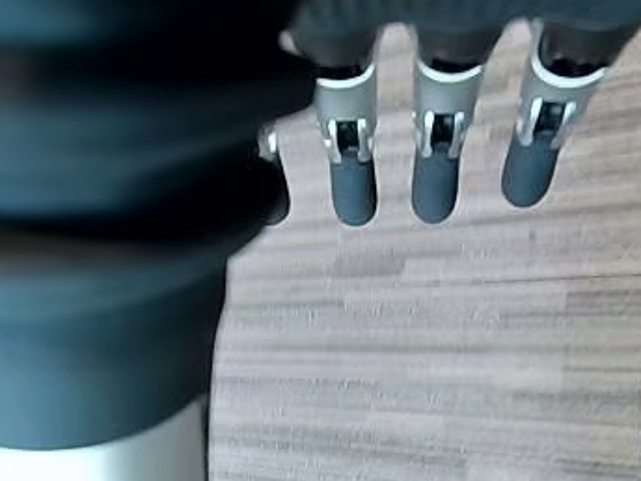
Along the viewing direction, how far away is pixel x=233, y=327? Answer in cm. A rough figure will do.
89

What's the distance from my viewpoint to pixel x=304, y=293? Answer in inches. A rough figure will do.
34

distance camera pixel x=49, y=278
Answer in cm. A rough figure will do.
5

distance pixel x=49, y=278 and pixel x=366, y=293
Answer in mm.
771

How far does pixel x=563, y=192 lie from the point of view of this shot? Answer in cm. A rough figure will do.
75

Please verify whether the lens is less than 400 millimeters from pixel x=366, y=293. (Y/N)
N.

